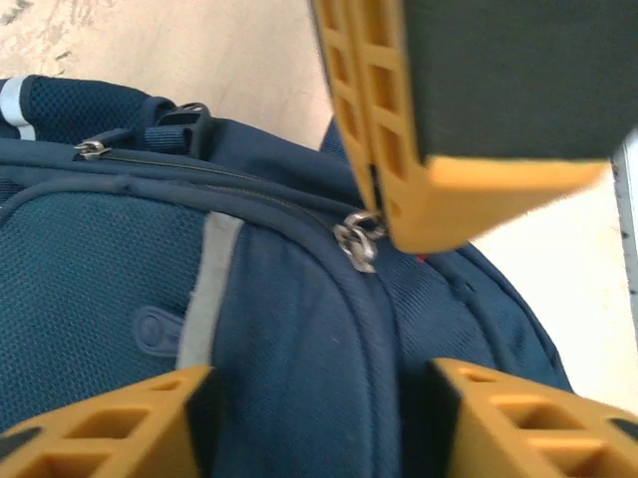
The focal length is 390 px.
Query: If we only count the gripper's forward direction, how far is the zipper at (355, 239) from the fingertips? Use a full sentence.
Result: Projected onto the approach axis, the distance from the fingertips to the zipper at (355, 239) comes to 23 millimeters.
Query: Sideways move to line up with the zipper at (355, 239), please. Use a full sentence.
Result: The arm's lateral step to align the jaws with the zipper at (355, 239) is 8 millimeters right.
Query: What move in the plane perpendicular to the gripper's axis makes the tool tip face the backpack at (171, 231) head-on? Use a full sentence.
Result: To face the backpack head-on, the hand should translate 43 millimeters left and 26 millimeters up.
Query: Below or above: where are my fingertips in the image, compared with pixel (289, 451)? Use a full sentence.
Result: In the image, the fingertips are above pixel (289, 451).
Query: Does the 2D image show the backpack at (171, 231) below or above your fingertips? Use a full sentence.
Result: In the 2D image, the backpack at (171, 231) is above the fingertips.
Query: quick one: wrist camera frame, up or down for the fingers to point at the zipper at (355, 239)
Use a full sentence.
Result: Per the wrist feed, pointing the jaws at the zipper at (355, 239) needs a move up.
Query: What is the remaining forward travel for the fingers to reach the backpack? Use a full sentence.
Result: The approach-axis offset between the TCP and the backpack is 30 millimeters.
